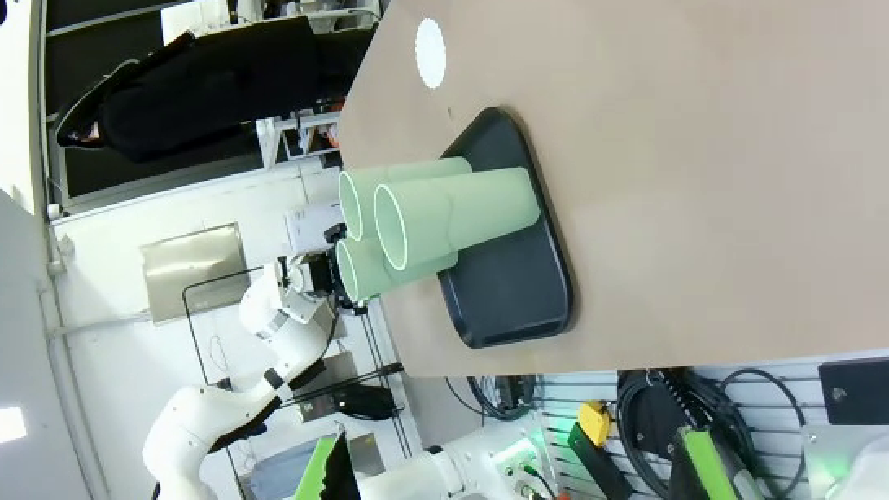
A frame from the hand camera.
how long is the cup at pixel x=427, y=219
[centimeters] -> Around 16.7 cm long.
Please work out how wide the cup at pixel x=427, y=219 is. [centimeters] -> Just about 7.1 cm.
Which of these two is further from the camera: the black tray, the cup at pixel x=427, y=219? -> That's the black tray.
